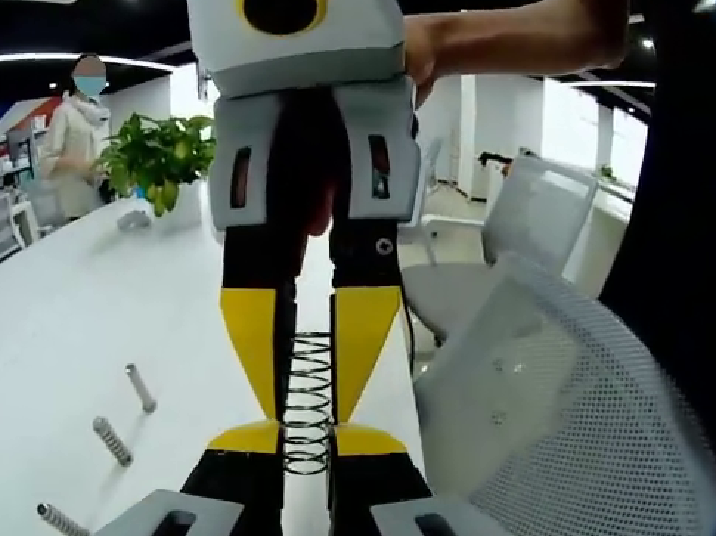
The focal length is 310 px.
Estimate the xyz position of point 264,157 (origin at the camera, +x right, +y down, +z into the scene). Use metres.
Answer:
(-0.033, -0.041, 0.106)

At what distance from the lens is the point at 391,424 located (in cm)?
26.6

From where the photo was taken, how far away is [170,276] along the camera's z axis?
49.9 centimetres

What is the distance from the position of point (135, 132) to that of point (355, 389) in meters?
0.823

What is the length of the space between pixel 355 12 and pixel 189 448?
1.036 feet

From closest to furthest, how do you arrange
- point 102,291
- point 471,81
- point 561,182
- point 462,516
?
point 462,516, point 102,291, point 561,182, point 471,81

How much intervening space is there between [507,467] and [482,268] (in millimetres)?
1152

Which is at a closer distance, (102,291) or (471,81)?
(102,291)

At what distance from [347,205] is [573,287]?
196 mm

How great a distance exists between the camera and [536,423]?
0.190 meters

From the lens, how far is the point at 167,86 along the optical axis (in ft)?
14.285

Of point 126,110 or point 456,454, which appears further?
point 126,110

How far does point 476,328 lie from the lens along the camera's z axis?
0.270 meters

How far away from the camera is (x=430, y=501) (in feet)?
0.181

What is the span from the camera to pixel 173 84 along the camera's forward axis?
4364mm

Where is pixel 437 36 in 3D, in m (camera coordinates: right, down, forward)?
(0.057, -0.147, 0.155)

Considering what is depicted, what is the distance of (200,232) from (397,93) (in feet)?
2.418

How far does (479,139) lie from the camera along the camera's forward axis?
14.358 feet

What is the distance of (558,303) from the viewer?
204 mm

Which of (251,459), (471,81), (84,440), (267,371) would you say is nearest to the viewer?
(251,459)

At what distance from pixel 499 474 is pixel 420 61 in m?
0.295

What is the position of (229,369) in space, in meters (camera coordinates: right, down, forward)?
(-0.140, 0.114, 0.313)

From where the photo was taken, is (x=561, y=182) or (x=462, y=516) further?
(x=561, y=182)
